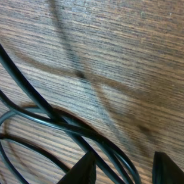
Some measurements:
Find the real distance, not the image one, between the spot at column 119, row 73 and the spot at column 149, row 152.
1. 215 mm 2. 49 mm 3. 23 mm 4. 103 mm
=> 2.
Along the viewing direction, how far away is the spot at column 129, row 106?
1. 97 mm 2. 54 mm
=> 1.
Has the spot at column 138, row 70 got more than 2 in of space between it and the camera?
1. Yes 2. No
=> 1.
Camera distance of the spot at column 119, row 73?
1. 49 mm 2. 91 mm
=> 2.
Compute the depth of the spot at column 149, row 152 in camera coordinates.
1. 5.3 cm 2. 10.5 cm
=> 2.
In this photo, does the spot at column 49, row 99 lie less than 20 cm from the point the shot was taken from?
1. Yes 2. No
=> 1.
